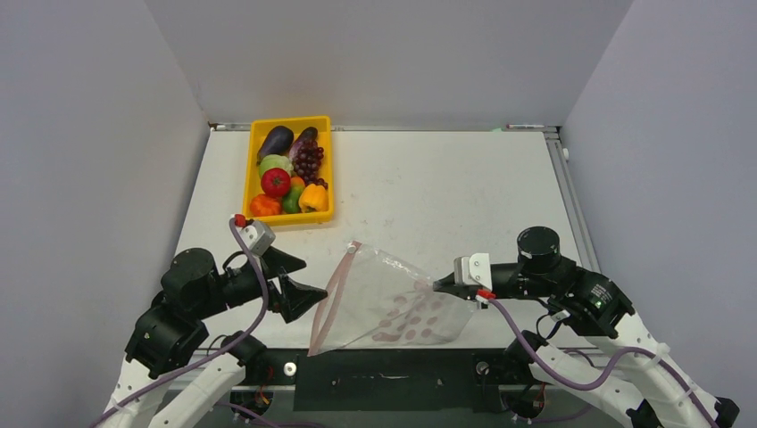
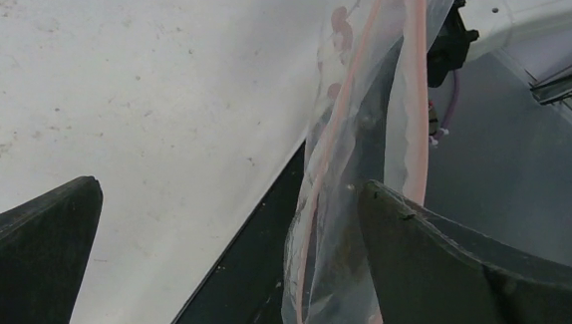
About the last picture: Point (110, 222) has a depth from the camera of 40.1 cm.
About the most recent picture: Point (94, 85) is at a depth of 44.0 cm.
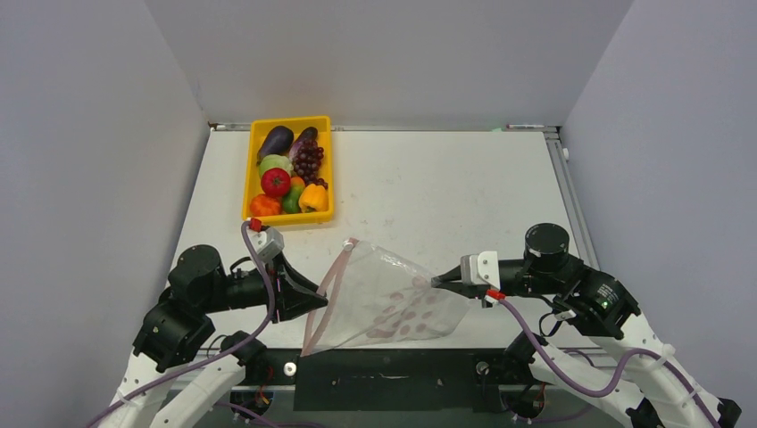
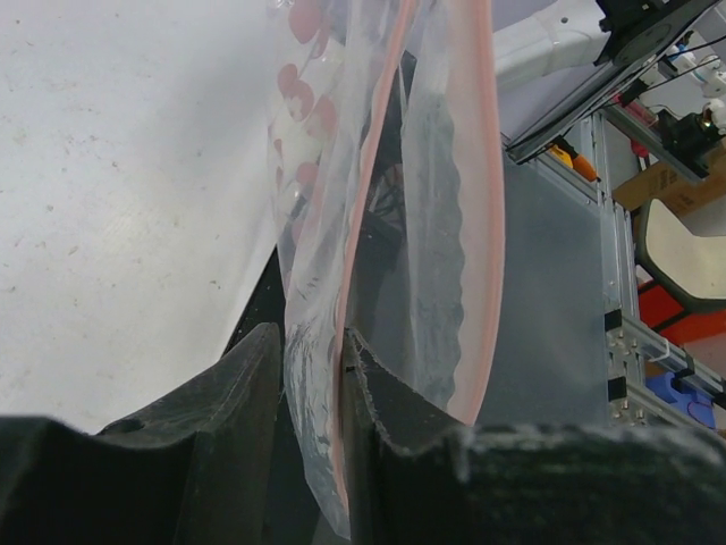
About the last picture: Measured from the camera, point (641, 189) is 288.5 cm away.
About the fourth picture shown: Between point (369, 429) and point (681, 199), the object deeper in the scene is point (681, 199).
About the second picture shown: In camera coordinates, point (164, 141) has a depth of 45.6 cm.
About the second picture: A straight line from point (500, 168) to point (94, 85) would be 59.8 cm long.
